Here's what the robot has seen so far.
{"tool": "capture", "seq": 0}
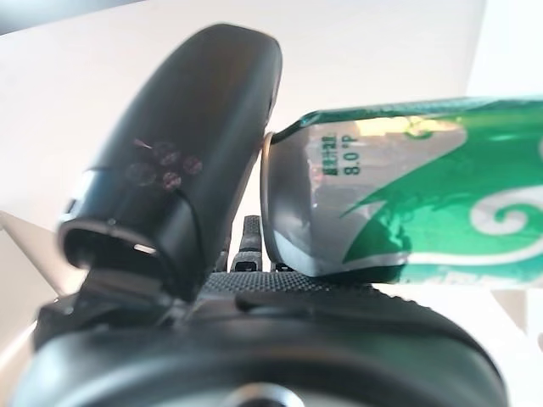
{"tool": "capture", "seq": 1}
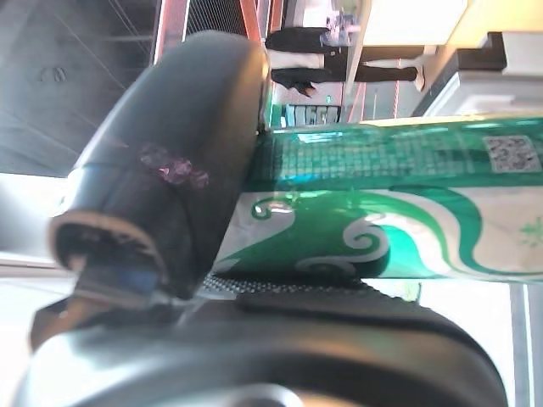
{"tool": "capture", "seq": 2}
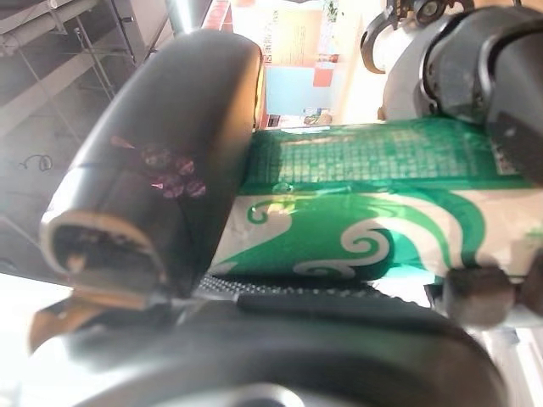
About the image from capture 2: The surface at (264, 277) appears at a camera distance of 7.9 cm.
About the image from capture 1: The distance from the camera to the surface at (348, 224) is 7.5 cm.
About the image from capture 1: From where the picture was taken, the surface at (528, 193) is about 6.9 cm away.
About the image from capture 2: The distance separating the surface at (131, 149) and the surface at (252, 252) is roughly 4.4 cm.
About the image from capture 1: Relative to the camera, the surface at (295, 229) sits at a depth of 7.6 cm.
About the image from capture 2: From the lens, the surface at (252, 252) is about 7.6 cm away.
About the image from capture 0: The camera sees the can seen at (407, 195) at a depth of 6.9 cm.
